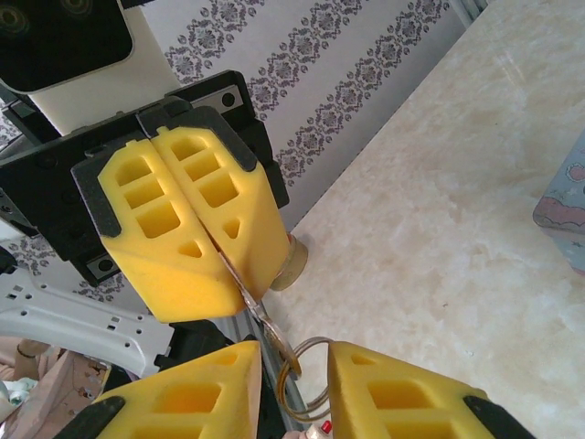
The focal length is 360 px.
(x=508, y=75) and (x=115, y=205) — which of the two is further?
(x=508, y=75)

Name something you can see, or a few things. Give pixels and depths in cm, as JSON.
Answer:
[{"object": "thin grey metal key", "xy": [249, 297], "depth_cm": 9.6}, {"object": "marbled tabletop", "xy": [439, 239], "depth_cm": 42.5}]

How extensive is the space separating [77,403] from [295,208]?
54.1cm

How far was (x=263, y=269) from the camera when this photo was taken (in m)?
0.103

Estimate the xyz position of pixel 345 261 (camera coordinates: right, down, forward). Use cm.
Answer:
(7.7, 5.6, 53.2)

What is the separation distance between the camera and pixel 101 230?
0.099m

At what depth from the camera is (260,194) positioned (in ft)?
0.350

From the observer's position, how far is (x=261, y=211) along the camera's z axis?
105 millimetres

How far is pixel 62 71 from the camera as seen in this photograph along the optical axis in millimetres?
116

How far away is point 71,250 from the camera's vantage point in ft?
0.475

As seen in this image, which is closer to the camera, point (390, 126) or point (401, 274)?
point (401, 274)

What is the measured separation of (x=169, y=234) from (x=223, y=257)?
1.6 cm

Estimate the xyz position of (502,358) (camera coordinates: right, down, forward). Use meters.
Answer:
(0.175, 0.113, 0.298)

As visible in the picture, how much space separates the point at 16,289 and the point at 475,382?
0.464m

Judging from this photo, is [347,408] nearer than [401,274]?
Yes

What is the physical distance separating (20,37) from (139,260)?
0.252ft

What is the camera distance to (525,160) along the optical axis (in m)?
0.402

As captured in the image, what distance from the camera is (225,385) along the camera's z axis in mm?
69
